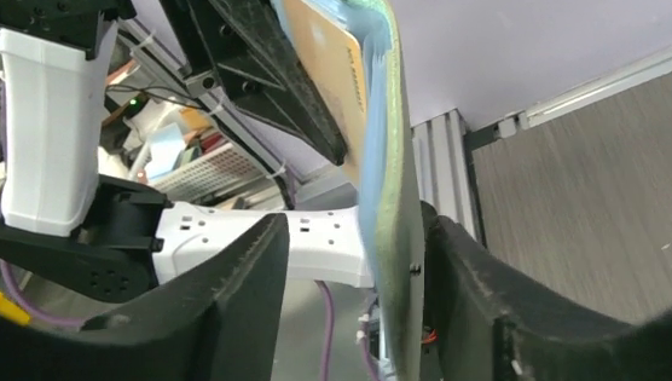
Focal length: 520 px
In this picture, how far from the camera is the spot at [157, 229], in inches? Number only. 18.1
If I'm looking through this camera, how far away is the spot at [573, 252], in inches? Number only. 20.3
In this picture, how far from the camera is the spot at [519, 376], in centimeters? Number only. 6.3
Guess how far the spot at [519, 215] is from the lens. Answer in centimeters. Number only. 58.2
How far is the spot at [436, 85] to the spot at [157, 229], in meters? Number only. 0.445
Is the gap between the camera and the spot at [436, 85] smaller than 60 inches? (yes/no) yes
